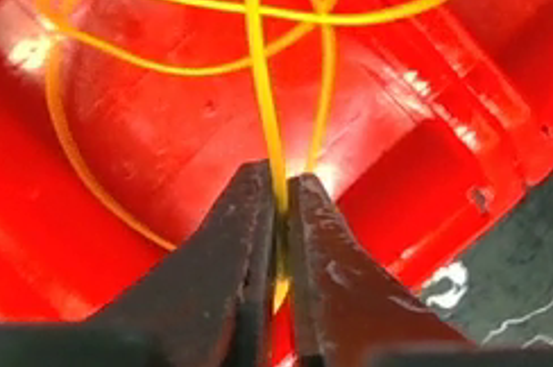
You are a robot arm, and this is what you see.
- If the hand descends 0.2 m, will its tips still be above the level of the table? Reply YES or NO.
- NO
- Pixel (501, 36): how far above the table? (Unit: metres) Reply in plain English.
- It's 0.000 m up.
